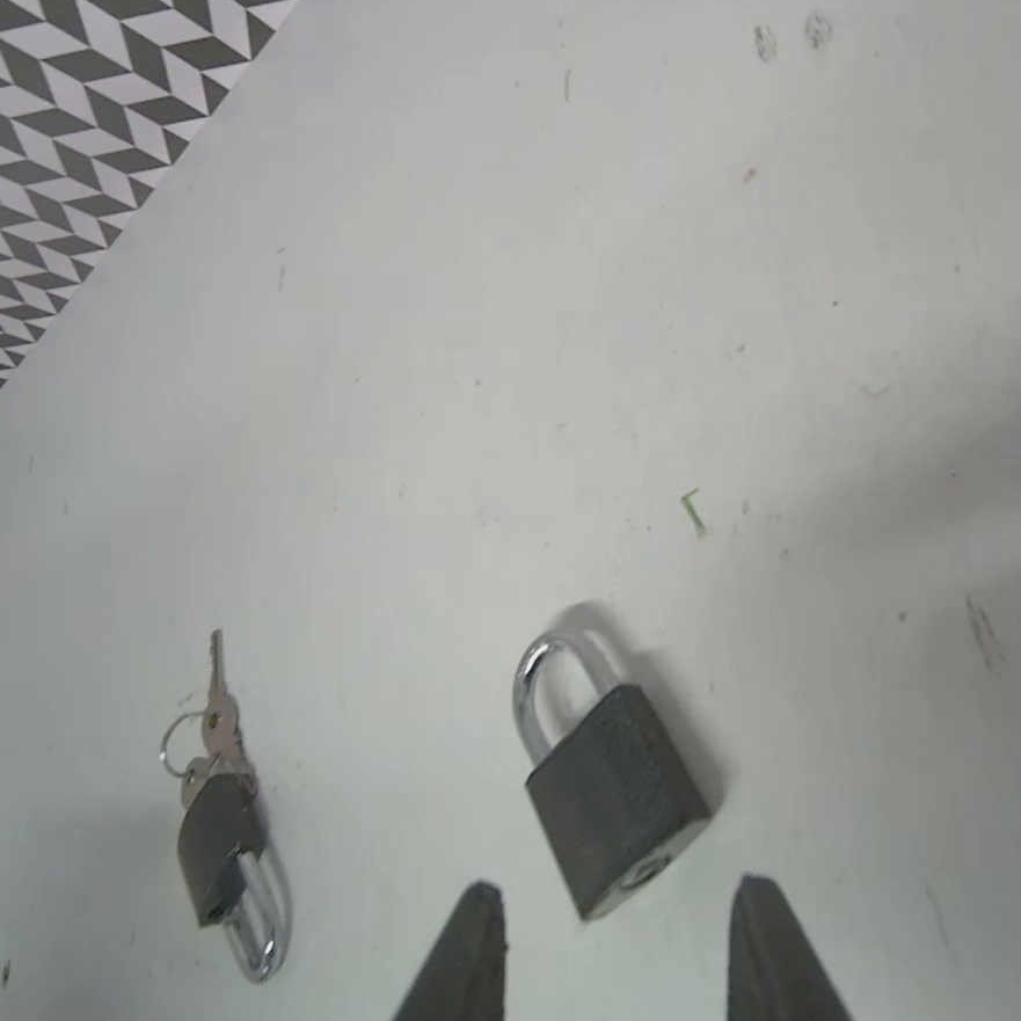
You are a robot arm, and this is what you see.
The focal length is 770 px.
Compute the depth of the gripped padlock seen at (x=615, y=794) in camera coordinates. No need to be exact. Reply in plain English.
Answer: The distance between the lens and the gripped padlock seen at (x=615, y=794) is 0.14 meters.
